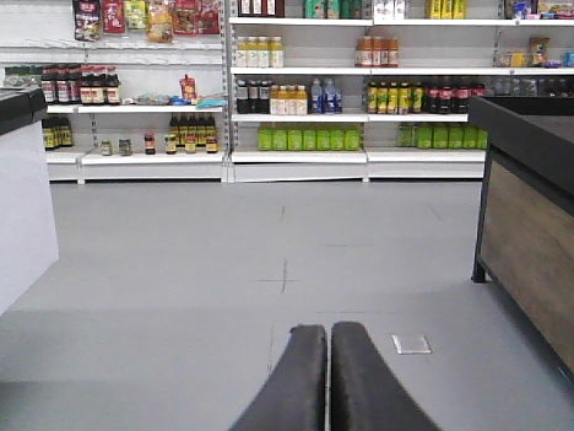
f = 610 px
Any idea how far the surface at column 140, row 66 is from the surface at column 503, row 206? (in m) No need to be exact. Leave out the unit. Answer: 2.8
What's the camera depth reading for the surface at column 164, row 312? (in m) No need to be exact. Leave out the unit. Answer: 2.2
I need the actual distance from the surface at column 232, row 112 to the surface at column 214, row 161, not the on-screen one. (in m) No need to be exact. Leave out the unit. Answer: 0.4
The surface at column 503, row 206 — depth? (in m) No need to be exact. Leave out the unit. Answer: 2.1
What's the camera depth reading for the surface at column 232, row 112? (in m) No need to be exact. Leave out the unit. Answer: 4.1
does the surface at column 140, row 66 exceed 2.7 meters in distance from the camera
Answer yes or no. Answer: Yes.
